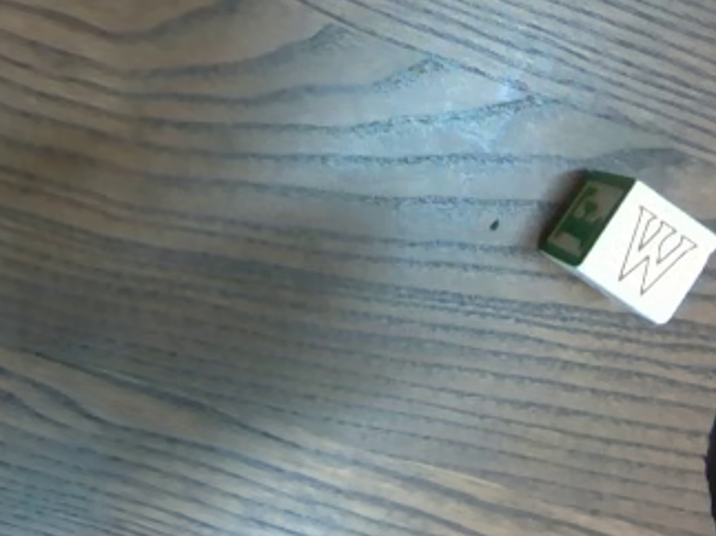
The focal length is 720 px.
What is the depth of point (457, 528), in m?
0.228
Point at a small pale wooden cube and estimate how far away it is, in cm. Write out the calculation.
Location: (632, 244)
Opposite edges: (601, 289), (660, 198)
Size in pixels = √((660 - 601)² + (289 - 198)²) = 108 px
Real size ≈ 3.0 cm
Depth = focal length × real size / size in pixels = 720 × 3.0 / 108 = 20.0 cm
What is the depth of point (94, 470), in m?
0.215
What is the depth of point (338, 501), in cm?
22.3
